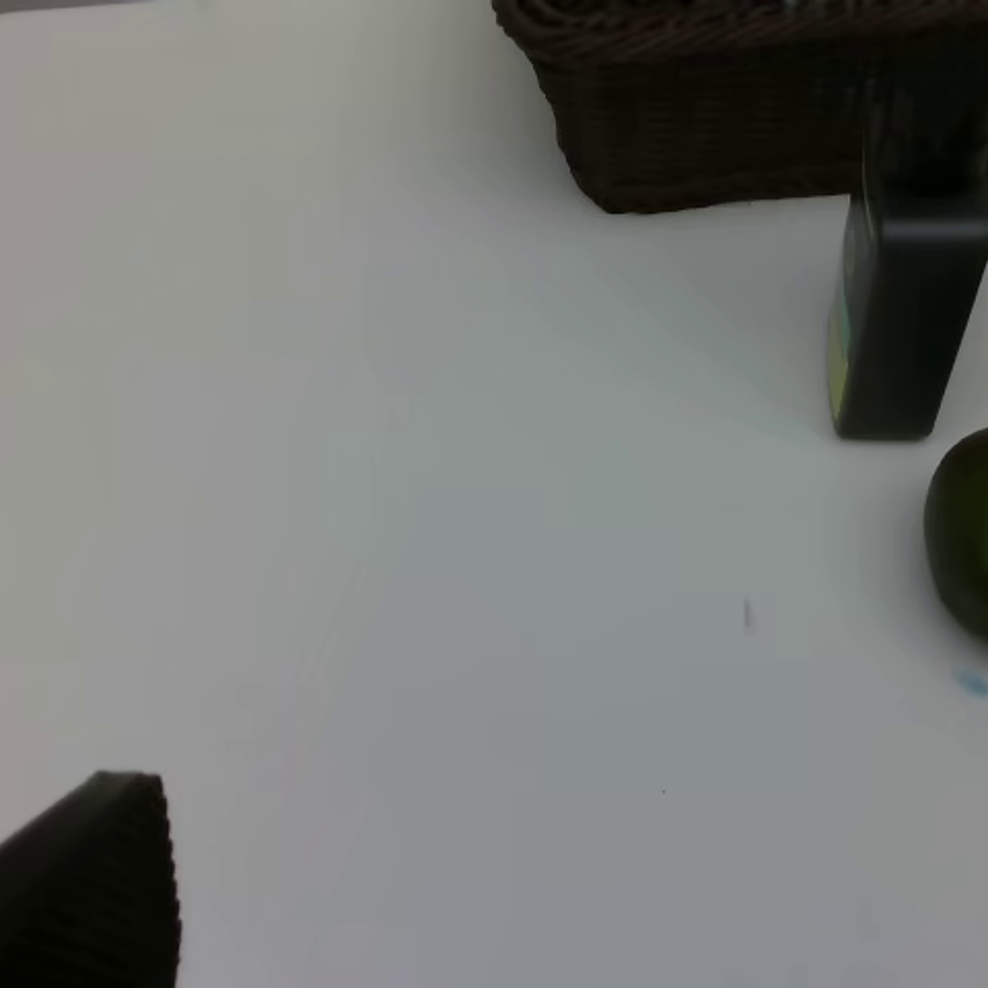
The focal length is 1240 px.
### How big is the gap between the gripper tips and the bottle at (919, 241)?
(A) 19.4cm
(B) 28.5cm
B

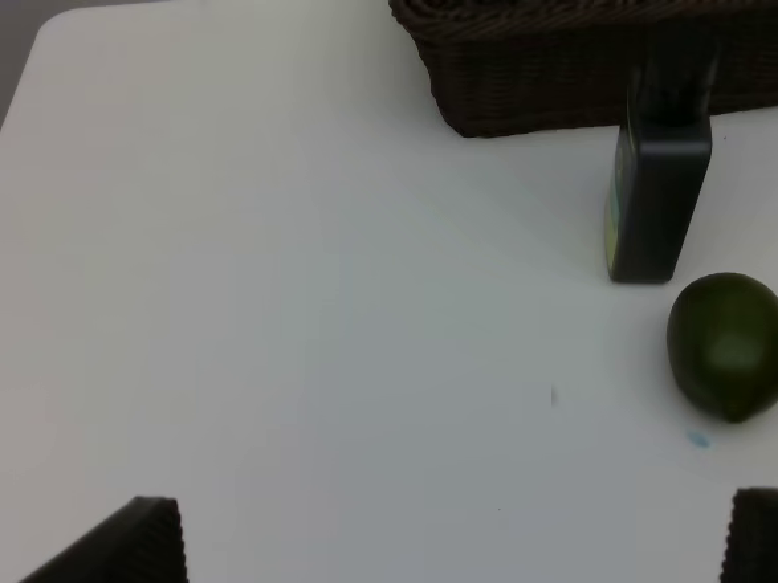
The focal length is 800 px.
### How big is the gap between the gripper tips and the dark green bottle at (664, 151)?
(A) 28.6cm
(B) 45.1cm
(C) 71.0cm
A

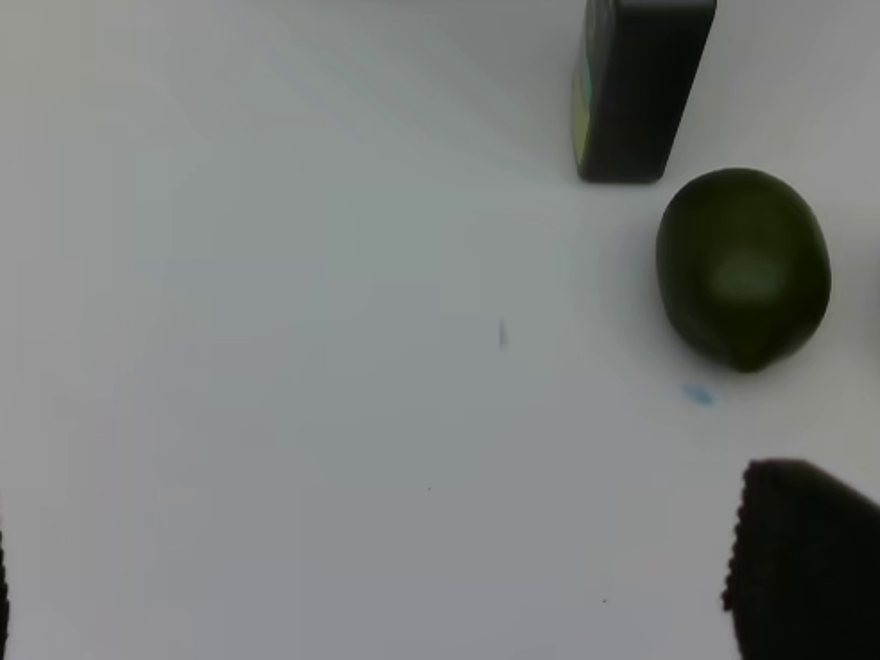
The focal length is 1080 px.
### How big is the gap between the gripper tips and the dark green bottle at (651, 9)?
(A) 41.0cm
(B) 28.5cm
B

